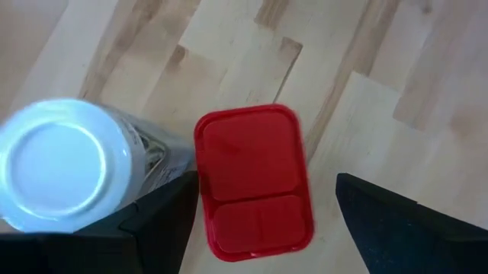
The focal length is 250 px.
Input: Tell me how wide the red tin is.
Output: 47 mm
Input: From where this photo was taken, how far away is the red tin?
Output: 105 mm
